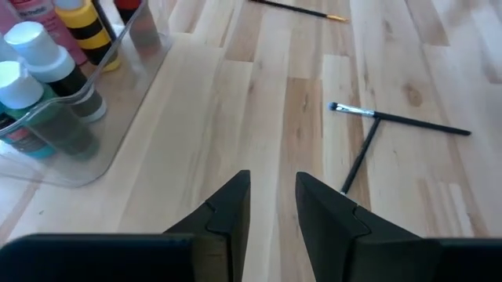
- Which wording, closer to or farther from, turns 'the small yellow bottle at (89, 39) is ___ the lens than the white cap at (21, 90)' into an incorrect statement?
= closer to
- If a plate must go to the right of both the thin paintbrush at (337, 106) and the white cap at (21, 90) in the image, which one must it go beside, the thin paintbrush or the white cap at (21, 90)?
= the thin paintbrush
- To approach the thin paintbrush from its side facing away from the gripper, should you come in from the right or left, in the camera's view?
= right
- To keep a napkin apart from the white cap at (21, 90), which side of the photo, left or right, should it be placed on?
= right
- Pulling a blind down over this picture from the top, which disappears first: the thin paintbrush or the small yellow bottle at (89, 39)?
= the small yellow bottle
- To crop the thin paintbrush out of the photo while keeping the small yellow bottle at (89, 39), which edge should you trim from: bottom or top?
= bottom
